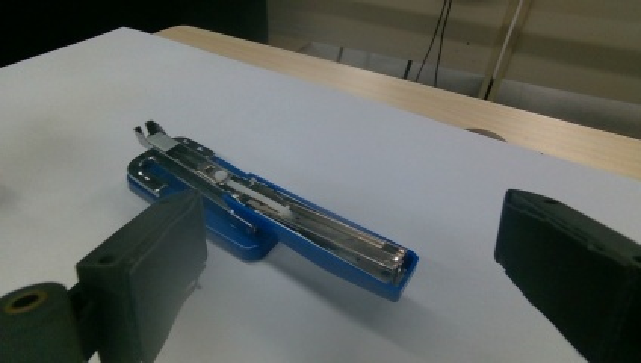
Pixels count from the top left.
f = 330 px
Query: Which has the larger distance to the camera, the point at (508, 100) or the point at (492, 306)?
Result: point at (508, 100)
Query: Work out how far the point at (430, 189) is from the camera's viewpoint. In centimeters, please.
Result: 23.7
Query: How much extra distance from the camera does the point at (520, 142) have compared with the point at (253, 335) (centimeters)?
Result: 14.5
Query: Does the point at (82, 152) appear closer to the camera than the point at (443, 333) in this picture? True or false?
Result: False.
